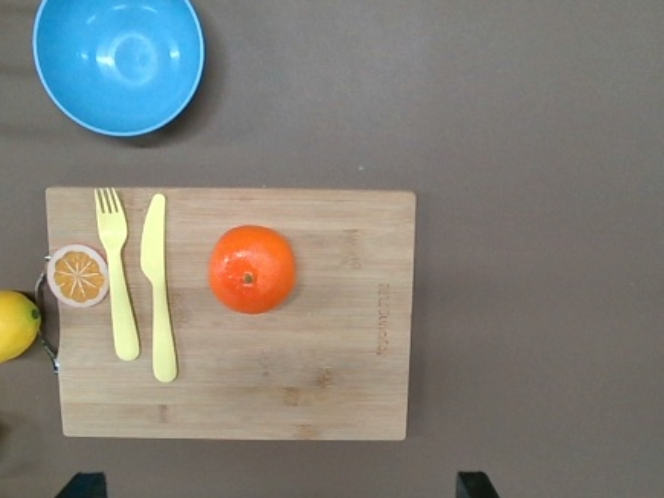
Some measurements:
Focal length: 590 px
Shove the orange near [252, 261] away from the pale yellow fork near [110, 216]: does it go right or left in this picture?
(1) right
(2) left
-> 1
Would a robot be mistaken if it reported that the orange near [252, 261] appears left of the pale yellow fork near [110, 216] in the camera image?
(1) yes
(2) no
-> 1
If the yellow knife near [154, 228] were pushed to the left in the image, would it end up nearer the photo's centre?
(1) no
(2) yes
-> 1
